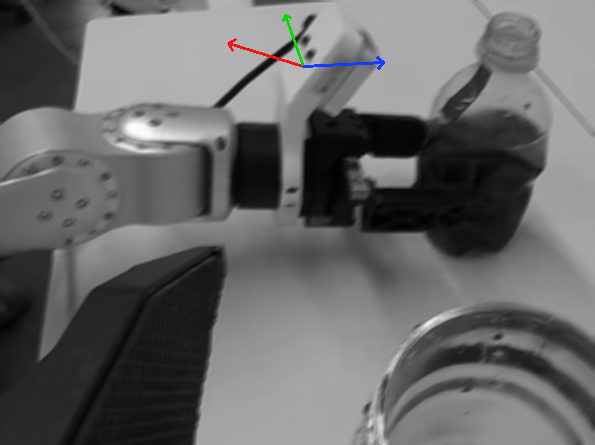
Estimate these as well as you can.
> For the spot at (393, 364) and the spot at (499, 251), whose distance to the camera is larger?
The spot at (499, 251).
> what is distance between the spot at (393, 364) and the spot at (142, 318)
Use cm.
8.8 centimetres.
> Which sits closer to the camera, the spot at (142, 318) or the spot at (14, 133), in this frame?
The spot at (142, 318).
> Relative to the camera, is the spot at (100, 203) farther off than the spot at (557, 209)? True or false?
False.
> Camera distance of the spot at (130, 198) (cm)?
33.1 centimetres.
